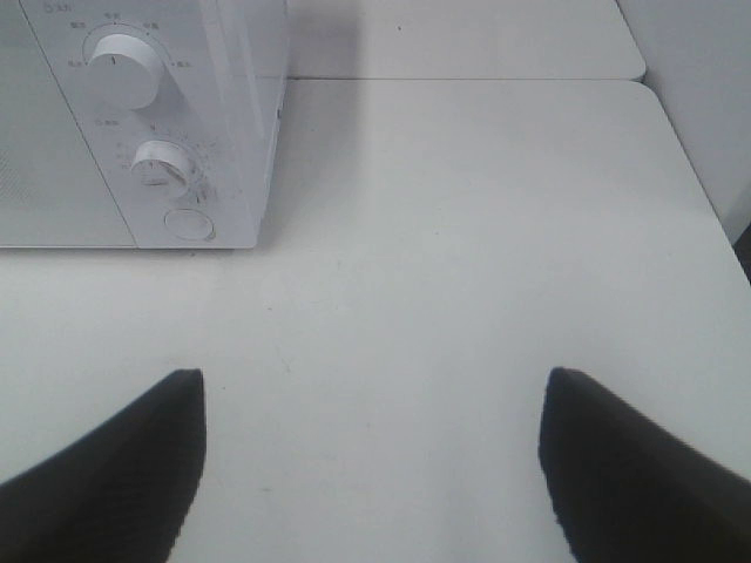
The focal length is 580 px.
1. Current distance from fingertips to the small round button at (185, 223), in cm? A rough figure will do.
35 centimetres
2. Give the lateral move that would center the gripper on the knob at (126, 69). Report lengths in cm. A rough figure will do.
left: 13 centimetres
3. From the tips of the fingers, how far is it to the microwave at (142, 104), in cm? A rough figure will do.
27 centimetres
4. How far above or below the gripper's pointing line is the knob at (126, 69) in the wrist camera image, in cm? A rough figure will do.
up: 5 centimetres
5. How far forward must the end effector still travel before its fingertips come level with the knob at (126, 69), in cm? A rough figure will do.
23 centimetres
